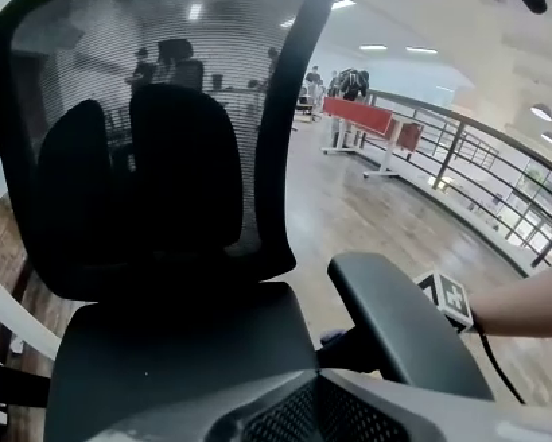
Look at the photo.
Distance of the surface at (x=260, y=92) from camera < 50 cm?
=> yes
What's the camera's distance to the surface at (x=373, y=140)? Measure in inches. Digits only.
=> 114.2
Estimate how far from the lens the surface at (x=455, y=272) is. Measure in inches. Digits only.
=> 41.9
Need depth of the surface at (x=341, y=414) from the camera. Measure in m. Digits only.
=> 0.063
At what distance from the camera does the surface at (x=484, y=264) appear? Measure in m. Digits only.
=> 1.144
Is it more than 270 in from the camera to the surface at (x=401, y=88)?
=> no
